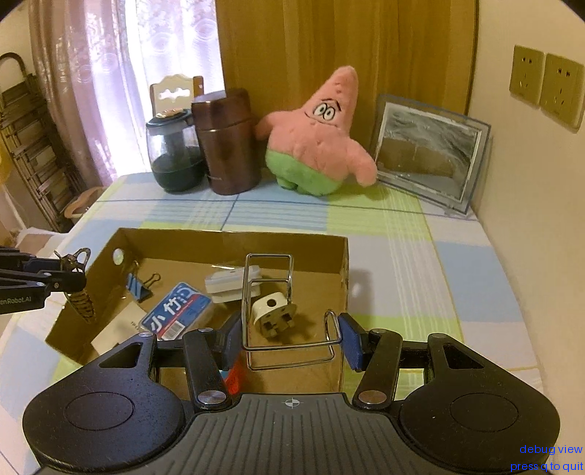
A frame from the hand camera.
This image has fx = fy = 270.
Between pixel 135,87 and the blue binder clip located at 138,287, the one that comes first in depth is the blue binder clip located at 138,287.
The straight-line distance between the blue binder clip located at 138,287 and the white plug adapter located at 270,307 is 8.0 in.
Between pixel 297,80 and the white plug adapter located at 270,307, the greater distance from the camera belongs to pixel 297,80.
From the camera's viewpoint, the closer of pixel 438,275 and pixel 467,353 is pixel 467,353.
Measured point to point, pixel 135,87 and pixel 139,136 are 12.6 in apart.
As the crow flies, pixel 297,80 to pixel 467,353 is 21.0 in.
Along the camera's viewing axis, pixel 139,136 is 55.2 in out.
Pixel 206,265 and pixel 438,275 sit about 13.2 in from each other.
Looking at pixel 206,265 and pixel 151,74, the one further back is pixel 151,74.
